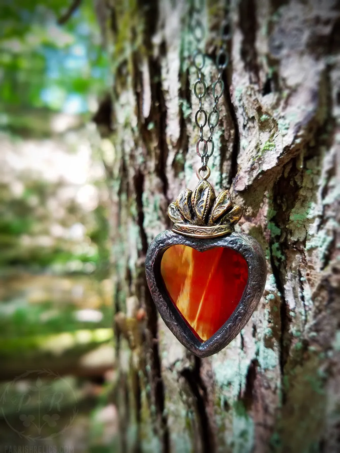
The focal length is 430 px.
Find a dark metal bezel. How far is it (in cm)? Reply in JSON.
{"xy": [243, 305], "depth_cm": 11.0}
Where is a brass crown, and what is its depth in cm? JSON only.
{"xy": [204, 212], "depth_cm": 11.2}
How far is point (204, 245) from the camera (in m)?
0.113
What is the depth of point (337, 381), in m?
0.116
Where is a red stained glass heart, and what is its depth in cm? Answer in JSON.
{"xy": [204, 285], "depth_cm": 11.7}
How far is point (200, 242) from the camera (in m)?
0.113
